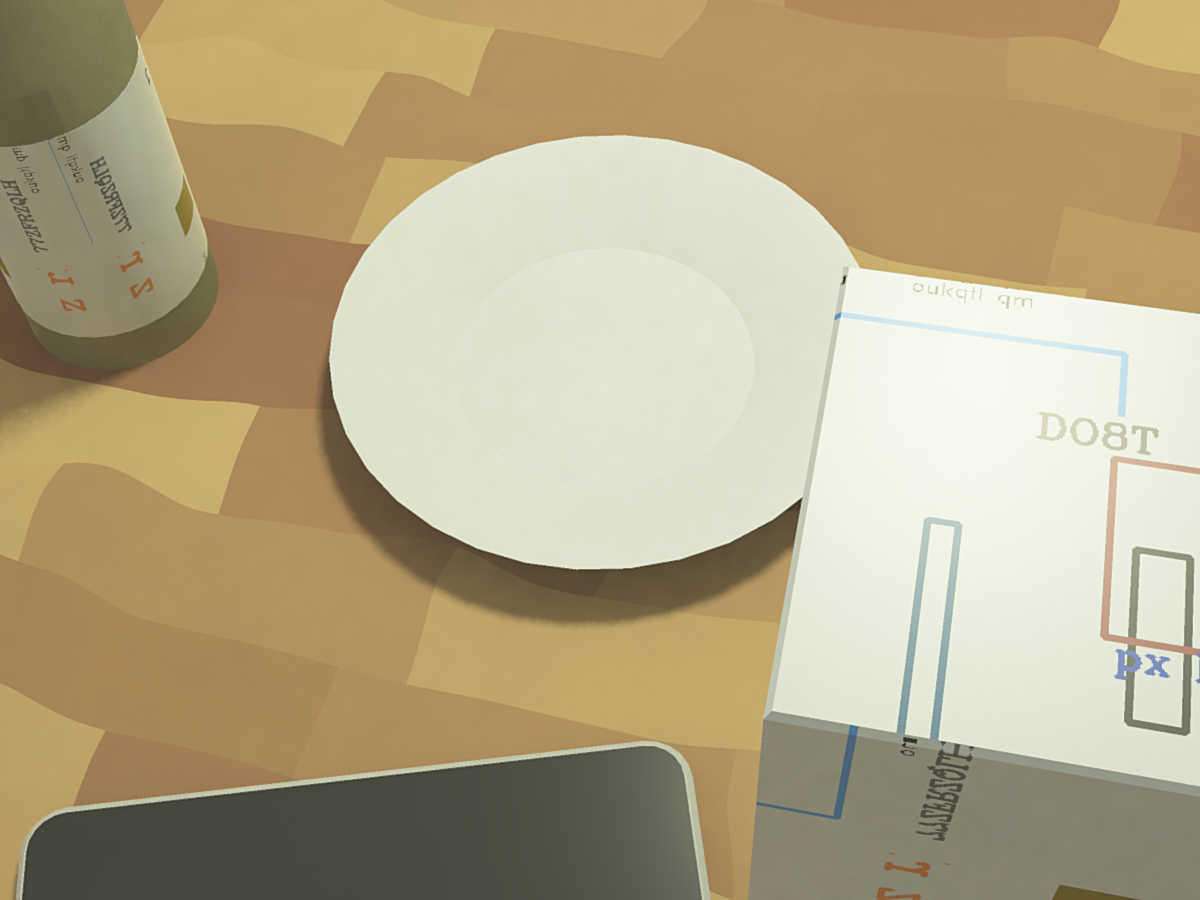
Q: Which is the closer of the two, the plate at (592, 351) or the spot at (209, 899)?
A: The spot at (209, 899) sits closer.
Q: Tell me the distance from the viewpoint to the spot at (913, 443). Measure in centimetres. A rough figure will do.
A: The depth is 20 cm.
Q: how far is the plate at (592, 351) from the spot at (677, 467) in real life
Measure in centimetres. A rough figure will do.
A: I'd say 5 cm.
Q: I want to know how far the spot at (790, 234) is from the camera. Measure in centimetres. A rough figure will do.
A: Roughly 48 cm from the viewpoint.
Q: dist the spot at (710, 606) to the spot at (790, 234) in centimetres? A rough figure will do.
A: ~12 cm
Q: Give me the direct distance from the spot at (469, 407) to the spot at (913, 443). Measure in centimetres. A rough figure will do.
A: Looks like 28 cm.
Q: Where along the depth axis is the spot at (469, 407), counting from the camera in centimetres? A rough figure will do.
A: That's 47 cm.
